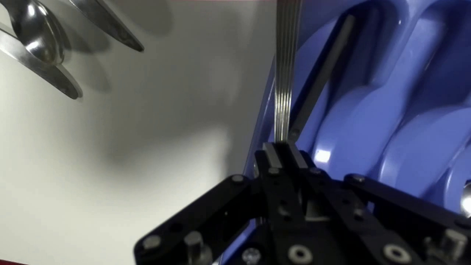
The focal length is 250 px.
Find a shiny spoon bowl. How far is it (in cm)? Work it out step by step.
Location: (35, 23)
Endpoints: (17, 38), (56, 18)
Span in pixels = sqrt((56 - 17)**2 + (38 - 18)**2) = 44 px
Real span ~ 3.5 cm
Distance from the camera = focal length * real span / span in pixels = 250 * 3.5 / 44 = 19.9 cm
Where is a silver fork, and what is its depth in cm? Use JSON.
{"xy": [282, 119], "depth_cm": 16.3}
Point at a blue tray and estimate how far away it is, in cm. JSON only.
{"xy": [386, 131], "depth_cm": 24.0}
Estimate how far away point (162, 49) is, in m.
0.219
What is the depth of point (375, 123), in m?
0.237
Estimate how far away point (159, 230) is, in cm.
9.0
